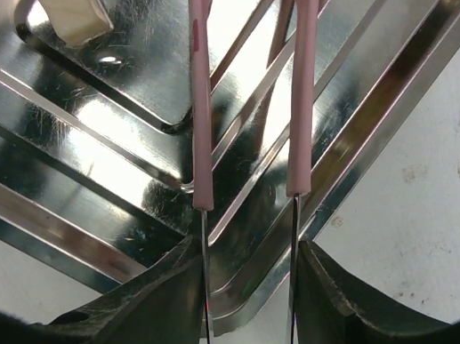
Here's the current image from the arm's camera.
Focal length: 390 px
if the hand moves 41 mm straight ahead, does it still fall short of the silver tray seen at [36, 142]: Yes.
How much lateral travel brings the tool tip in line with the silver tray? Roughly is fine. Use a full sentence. Measured left/right from the fingertips, the silver tray sits 101 mm left.
